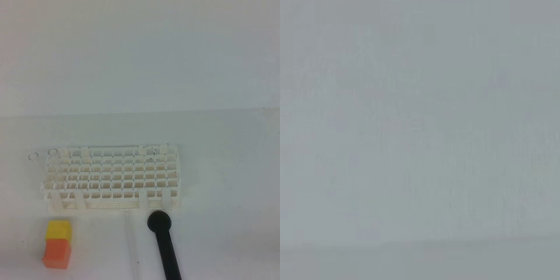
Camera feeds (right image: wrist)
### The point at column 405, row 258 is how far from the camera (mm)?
615 mm.

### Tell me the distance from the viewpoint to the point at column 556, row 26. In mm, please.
573 mm.

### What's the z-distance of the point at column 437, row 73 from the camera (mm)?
580 mm.

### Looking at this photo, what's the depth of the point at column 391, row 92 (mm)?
582 mm.

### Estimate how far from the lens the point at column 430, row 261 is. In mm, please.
607 mm.

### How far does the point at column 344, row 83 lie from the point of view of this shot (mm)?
578 mm.

